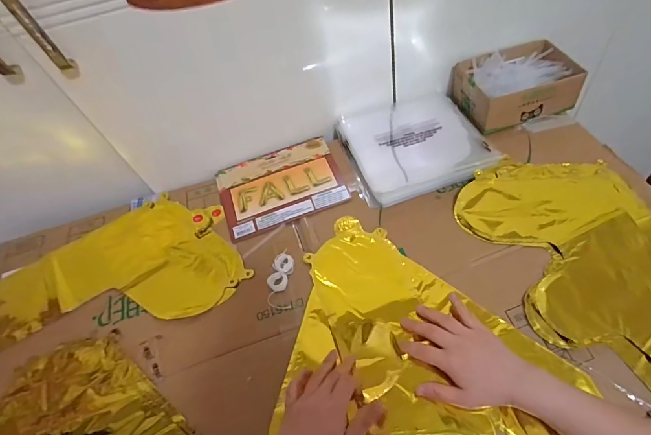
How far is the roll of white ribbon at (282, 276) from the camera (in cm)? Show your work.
Edges: (288, 253), (271, 295)
Real size ~ 6.2 cm
Apparent size = sqrt((288 - 271)**2 + (295 - 253)**2) = 45 px
Focal length ~ 370 px
Distance from the camera = focal length * real size / apparent size = 370 * 6.2 / 45 = 51.0 cm
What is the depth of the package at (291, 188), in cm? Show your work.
Edges: (223, 207), (336, 167)
Real size ~ 19.8 cm
Apparent size = sqrt((336 - 223)**2 + (207 - 167)**2) = 120 px
Distance from the camera = focal length * real size / apparent size = 370 * 19.8 / 120 = 61.0 cm
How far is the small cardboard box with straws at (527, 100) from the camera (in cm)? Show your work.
Edges: (454, 103), (583, 67)
Real size ~ 24.3 cm
Apparent size = sqrt((583 - 454)**2 + (103 - 67)**2) = 134 px
Distance from the camera = focal length * real size / apparent size = 370 * 24.3 / 134 = 67.1 cm
